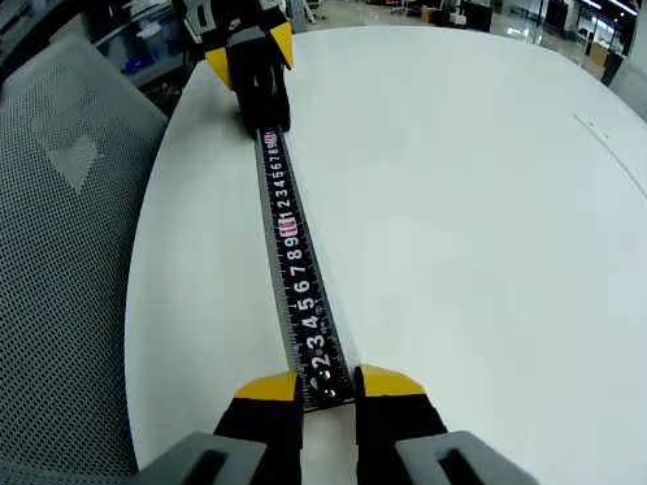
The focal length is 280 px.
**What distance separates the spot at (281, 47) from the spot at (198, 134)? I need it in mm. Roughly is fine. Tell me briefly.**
Roughly 130mm in a straight line.

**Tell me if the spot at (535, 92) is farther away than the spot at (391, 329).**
yes

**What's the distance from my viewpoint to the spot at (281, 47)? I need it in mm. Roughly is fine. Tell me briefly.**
Depth: 207mm.

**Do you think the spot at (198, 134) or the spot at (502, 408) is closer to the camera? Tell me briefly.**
Should be the spot at (502, 408).

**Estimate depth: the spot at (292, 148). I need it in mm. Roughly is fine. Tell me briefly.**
It's roughly 227mm from the lens.

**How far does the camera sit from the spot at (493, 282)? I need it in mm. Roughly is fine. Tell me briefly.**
About 144mm.

